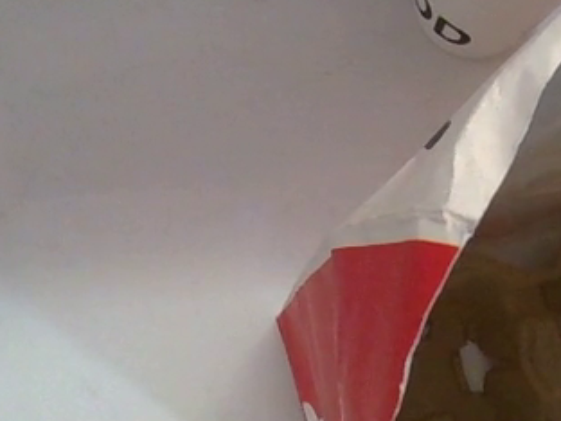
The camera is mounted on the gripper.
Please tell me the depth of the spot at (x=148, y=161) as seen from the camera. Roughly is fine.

13 inches.

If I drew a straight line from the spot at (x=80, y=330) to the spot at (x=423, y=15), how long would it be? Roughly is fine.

8 inches.

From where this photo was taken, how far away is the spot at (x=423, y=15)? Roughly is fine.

13 inches.

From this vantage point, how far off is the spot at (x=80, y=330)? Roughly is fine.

13 inches.

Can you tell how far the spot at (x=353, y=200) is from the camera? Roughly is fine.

13 inches.

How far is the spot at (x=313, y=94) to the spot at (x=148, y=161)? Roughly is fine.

3 inches.

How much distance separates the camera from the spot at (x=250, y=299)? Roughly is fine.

13 inches.

